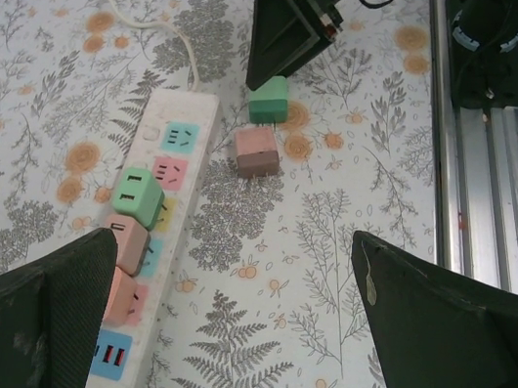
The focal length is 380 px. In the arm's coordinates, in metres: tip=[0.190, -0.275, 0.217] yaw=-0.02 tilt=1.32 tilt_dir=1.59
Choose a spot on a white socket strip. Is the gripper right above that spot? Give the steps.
White socket strip: at (179, 125)
Where the gripper would land: (264, 313)
Gap right in the picture ≈ -0.081 m
Gap up in the picture ≈ 0.183 m
Picture right, in the arm's axes = (cos(yaw), sin(yaw)) = (cos(-0.02), sin(-0.02)) = (1.000, -0.020)
Picture up, in the arm's axes = (-sin(yaw), cos(yaw)) = (0.020, 1.000)
Move = gap right × picture right + gap up × picture up = -0.081 × (1.000, -0.020) + 0.183 × (0.020, 1.000) = (-0.077, 0.185) m
Target = tip + move = (0.190, -0.275) + (-0.077, 0.185) = (0.113, -0.090) m
Distance to move = √((-0.077)² + 0.185²) = 0.200 m
Lined up (within 0.02 m)? 0.200 ≥ 0.02, so no
